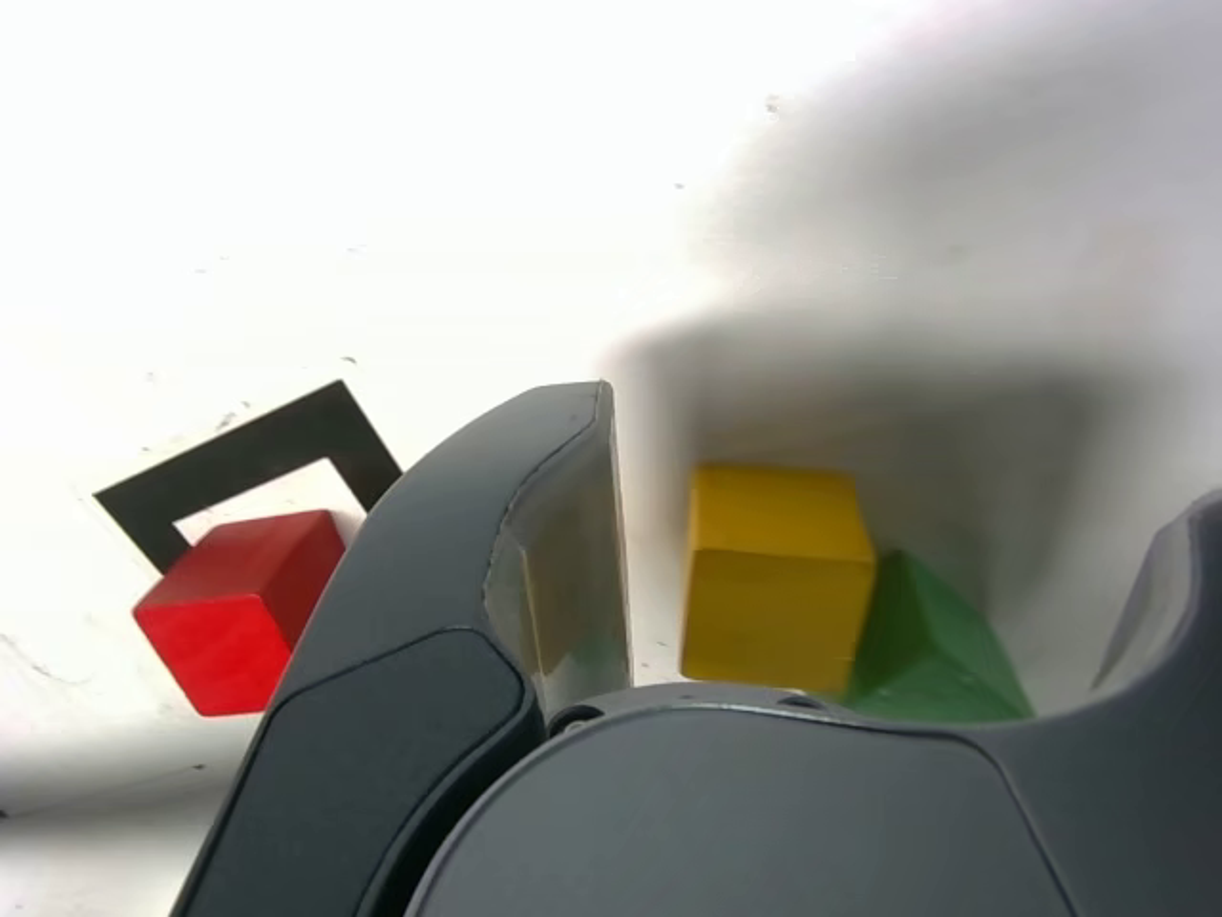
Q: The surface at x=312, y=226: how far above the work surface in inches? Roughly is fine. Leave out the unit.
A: 0
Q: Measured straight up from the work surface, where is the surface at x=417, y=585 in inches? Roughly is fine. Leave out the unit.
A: 5
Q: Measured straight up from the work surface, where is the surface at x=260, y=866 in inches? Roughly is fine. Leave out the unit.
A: 6
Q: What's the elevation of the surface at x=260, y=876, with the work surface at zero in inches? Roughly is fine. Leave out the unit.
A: 6
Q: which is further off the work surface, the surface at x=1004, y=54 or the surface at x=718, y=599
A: surface at x=718, y=599
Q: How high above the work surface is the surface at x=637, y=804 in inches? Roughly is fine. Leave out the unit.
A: 6
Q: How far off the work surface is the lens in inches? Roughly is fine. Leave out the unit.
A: 7
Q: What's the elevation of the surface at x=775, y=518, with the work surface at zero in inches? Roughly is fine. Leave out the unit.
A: 1
